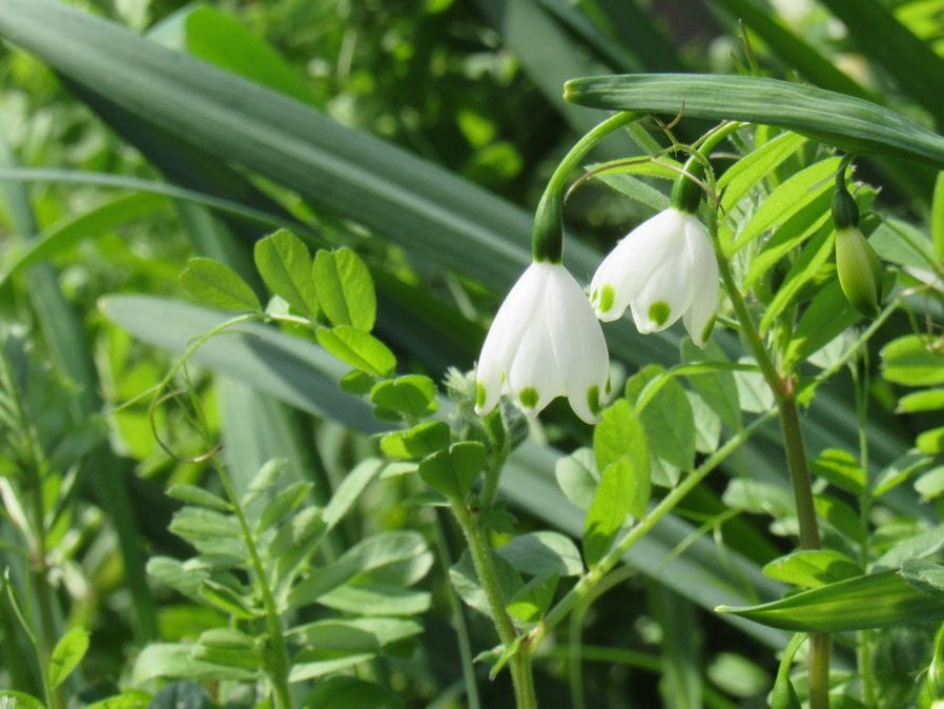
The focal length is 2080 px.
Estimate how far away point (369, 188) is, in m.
0.39
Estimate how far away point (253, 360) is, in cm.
39.3
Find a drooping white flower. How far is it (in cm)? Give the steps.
Pixel: (544, 346)
Opposite edges: (535, 413), (553, 264)
Size in the image = sqrt((553 - 535)^2 + (413 - 264)^2) = 150 px
Actual size ≈ 1.8 cm
Depth = focal length * actual size / size in the image = 2080 * 1.8 / 150 = 25.0 cm
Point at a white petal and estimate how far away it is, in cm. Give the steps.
Pixel: (576, 345)
Opposite edges: (559, 265), (593, 423)
Size in the image = sqrt((593 - 559)^2 + (423 - 265)^2) = 162 px
Actual size ≈ 1.9 cm
Depth = focal length * actual size / size in the image = 2080 * 1.9 / 162 = 24.4 cm
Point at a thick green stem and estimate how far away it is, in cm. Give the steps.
Pixel: (794, 466)
Opposite edges: (725, 258), (824, 708)
Size in the image = sqrt((824 - 725)^2 + (708 - 258)^2) = 461 px
Actual size ≈ 5.9 cm
Depth = focal length * actual size / size in the image = 2080 * 5.9 / 461 = 26.6 cm
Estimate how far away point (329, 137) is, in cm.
39.3
